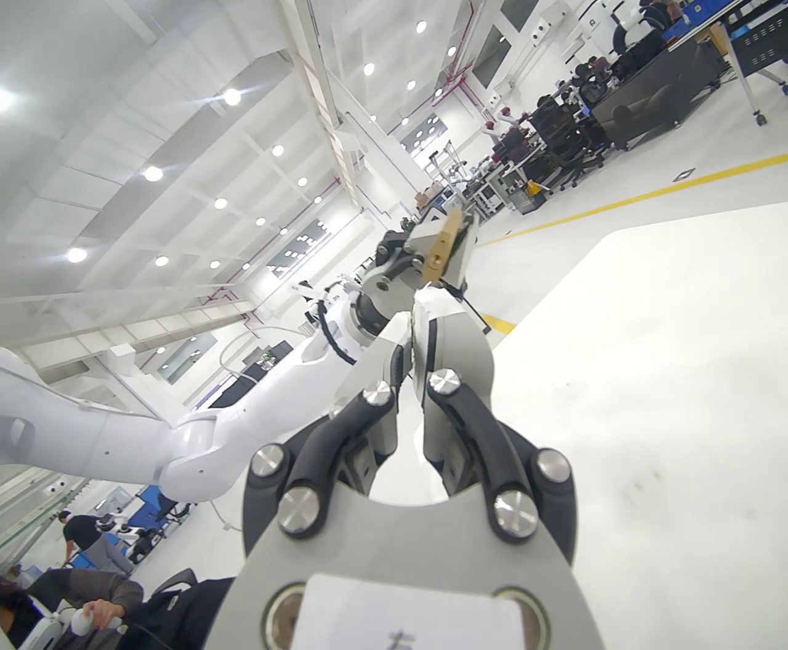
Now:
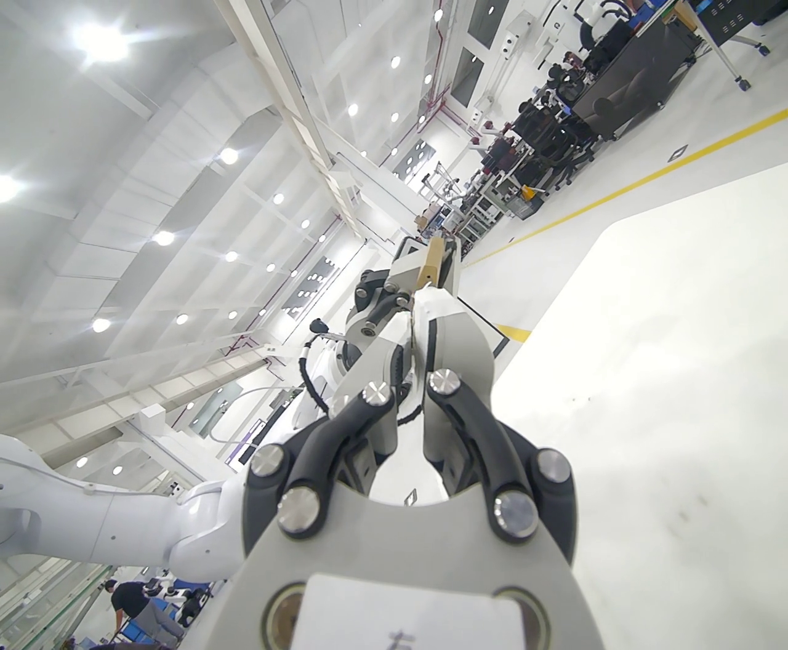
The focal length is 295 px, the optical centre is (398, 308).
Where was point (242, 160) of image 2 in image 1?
[245, 103]
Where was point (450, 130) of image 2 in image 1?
[465, 110]
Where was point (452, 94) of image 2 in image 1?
[473, 72]
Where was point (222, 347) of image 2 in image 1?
[200, 296]
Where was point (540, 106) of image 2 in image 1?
[560, 102]
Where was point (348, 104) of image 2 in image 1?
[364, 62]
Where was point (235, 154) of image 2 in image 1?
[238, 95]
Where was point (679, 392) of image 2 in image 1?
[650, 386]
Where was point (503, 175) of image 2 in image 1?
[512, 165]
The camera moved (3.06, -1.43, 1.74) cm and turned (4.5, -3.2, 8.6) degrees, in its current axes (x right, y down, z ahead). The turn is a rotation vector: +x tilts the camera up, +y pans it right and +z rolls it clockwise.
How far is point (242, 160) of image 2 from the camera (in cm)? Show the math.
Same point in image 1: (245, 103)
Lens distortion: too large to triangulate
Depth ≈ 367.3 cm
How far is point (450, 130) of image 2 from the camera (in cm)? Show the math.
Same point in image 1: (465, 110)
Lens distortion: small
With the camera's turn undone = (465, 110) rotated by (-4.5, 3.2, -8.6) degrees = (451, 131)
Shift in x = 451 - 450 = 1 px, too small to triangulate
Depth ≈ 617.5 cm
